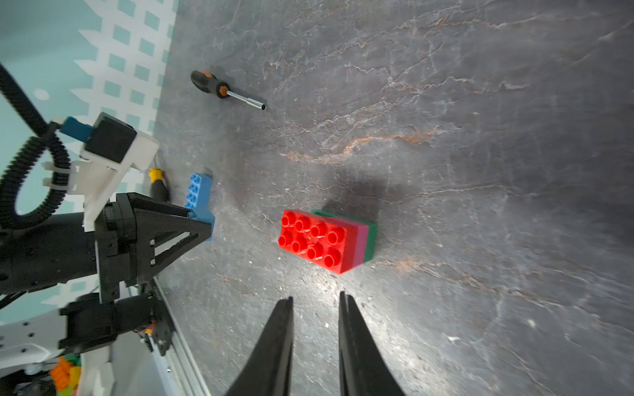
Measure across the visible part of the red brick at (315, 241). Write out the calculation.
True span ≈ 7.3 cm
Edge pixels: (280, 235), (365, 251)
Span in pixels = sqrt((365 - 280)^2 + (251 - 235)^2) = 86 px
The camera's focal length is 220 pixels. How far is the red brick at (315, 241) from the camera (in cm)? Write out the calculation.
Depth = focal length * true span / span in pixels = 220 * 7.3 / 86 = 18.7 cm
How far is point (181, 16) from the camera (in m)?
0.535
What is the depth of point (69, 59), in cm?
49.1
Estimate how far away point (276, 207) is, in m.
0.288
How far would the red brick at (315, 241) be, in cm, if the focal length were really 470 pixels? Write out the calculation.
Depth = focal length * true span / span in pixels = 470 * 7.3 / 86 = 39.9 cm
